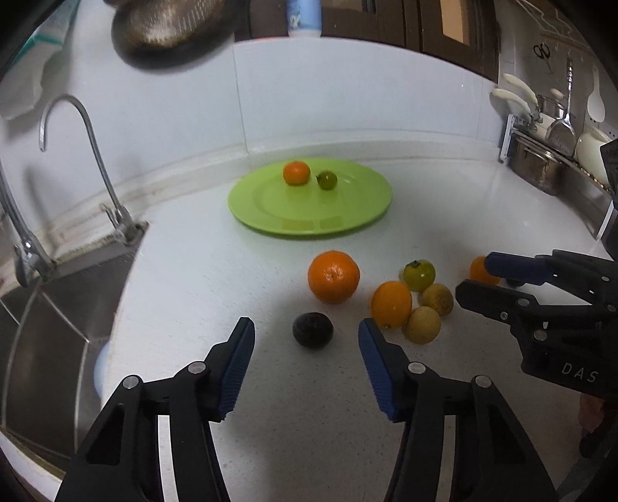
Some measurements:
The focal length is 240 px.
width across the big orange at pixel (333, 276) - 3.9 centimetres
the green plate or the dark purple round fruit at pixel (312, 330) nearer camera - The dark purple round fruit
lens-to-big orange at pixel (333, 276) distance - 17.2 centimetres
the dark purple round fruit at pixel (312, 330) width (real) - 2.8 centimetres
